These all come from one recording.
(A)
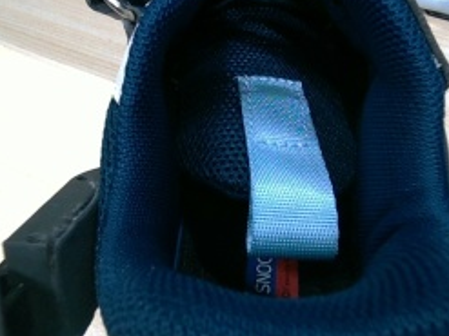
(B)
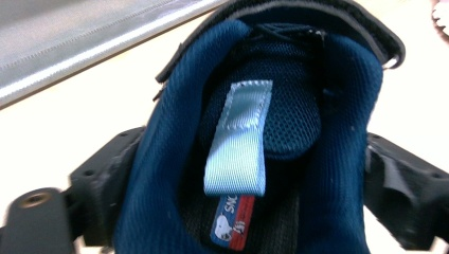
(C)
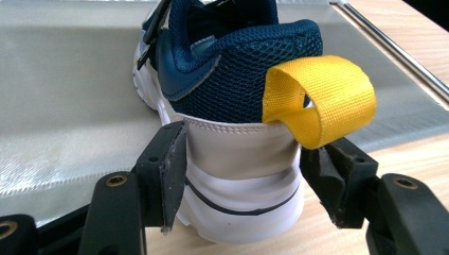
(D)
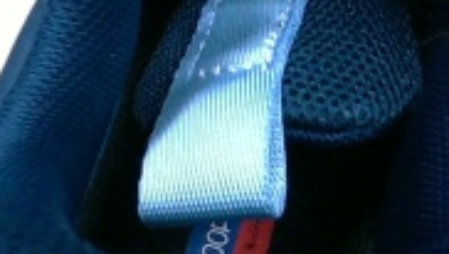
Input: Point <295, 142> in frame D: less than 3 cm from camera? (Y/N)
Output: N
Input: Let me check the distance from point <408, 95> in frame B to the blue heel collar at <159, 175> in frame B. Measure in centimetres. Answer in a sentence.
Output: Measured in 3D, the distance from point <408, 95> in frame B to the blue heel collar at <159, 175> in frame B is 21.3 cm.
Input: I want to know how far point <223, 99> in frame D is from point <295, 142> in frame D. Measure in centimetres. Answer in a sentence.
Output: Point <223, 99> in frame D and point <295, 142> in frame D sit about 1.1 cm from each other.
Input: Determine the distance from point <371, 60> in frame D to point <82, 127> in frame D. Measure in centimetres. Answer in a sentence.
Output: The vector from point <371, 60> in frame D to point <82, 127> in frame D has a length of 4.0 cm.
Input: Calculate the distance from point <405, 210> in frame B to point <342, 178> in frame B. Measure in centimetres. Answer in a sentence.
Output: A string stretched from point <405, 210> in frame B to point <342, 178> in frame B would measure 1.7 cm.
